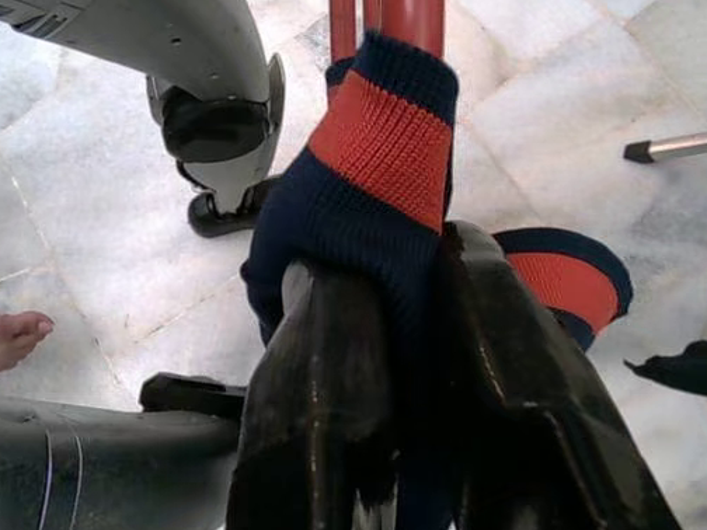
Operator: How far from pixel (x=321, y=278) is pixel (x=347, y=289)? I need it in cm. Tell me briefly.
Robot: Estimated: 0.4 centimeters.
Operator: What distance separates pixel (x=347, y=289) from the camera? I need it in cm. Tell me briefly.
Robot: 6.6 centimeters, roughly.
Operator: Find the distance between pixel (x=652, y=164) and the camera. I need it in cm. Tell me briefly.
Robot: Maybe 78.6 centimeters.
